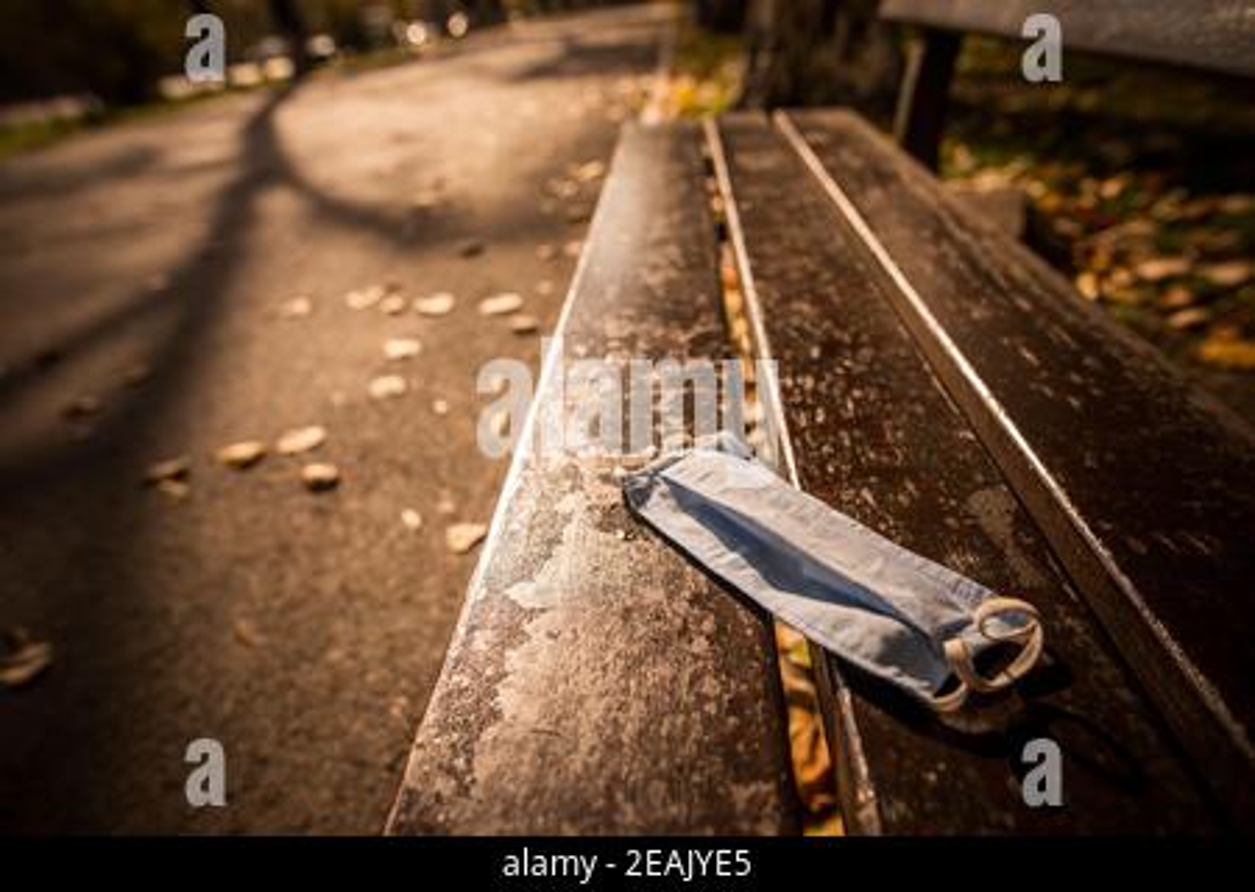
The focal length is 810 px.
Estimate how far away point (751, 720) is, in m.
0.274
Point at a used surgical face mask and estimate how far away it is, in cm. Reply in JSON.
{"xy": [832, 575], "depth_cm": 30.7}
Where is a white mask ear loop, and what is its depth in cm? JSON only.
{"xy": [1013, 636], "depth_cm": 27.2}
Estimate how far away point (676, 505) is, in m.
0.348
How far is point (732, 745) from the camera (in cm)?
26.8
